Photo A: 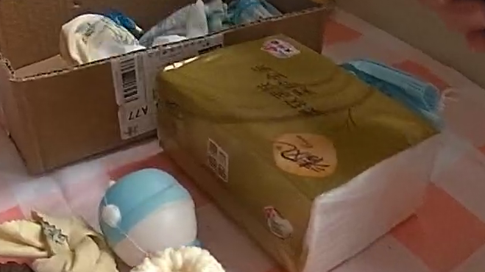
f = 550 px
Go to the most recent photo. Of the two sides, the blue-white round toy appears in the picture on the left.
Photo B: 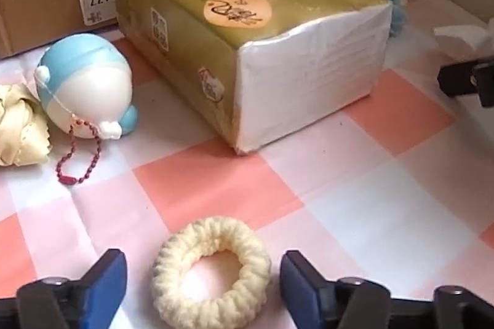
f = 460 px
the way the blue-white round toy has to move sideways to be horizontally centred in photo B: right.
